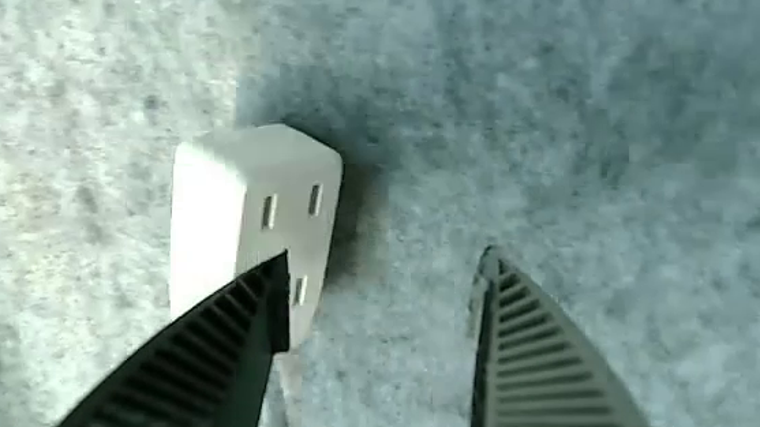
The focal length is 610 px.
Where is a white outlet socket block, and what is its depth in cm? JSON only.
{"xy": [246, 217], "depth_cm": 11.6}
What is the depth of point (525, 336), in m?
0.099
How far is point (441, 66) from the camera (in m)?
0.127
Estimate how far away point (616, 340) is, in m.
0.153
